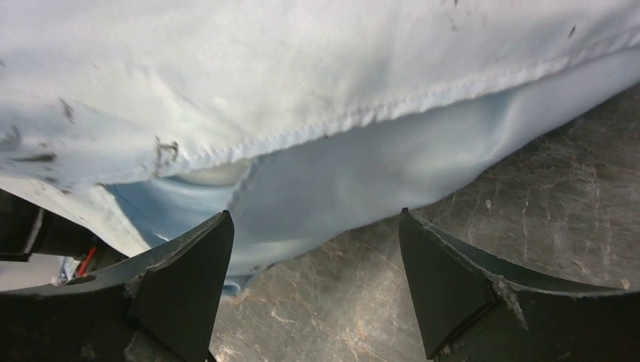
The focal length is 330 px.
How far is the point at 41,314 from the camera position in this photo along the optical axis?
0.156ft

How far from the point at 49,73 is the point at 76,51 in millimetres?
15

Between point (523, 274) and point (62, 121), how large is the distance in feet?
0.562

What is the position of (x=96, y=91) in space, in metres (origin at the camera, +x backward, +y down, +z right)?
(-0.130, -0.036, -0.089)

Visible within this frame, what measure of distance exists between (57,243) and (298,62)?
42.7 centimetres

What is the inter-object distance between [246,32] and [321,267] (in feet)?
0.596

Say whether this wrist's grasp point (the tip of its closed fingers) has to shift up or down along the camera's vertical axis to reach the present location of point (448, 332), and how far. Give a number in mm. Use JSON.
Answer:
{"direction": "down", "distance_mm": 26}

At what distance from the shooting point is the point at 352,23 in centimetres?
12.2

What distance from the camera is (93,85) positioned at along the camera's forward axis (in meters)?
0.129

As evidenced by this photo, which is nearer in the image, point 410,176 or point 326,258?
point 410,176

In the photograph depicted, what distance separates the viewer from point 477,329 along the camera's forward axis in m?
0.076

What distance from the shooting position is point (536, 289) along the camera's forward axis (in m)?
0.064

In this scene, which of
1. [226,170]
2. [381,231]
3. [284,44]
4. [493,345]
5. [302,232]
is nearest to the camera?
[493,345]

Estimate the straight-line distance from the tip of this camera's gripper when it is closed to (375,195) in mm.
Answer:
38

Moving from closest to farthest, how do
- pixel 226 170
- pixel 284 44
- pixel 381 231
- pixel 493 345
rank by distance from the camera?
pixel 493 345
pixel 284 44
pixel 226 170
pixel 381 231

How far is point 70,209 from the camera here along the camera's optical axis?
159mm

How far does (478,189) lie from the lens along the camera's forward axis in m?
0.211

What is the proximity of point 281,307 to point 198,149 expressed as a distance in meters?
0.174

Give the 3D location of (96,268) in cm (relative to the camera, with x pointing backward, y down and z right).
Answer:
(-41.2, 11.1, -28.2)

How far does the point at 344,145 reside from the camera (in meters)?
0.147

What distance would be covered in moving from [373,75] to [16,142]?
149 mm

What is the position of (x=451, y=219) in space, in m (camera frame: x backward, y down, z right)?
(-0.214, 0.024, 0.088)

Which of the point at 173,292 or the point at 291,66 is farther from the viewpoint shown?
the point at 291,66

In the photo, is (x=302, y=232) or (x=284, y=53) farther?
(x=302, y=232)

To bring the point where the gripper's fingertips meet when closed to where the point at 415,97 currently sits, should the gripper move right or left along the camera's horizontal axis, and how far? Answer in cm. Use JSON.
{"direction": "right", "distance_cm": 4.2}

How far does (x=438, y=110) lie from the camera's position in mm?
141

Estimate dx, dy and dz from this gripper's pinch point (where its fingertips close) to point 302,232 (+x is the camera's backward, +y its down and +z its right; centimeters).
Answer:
(-3.1, 1.1, -0.7)
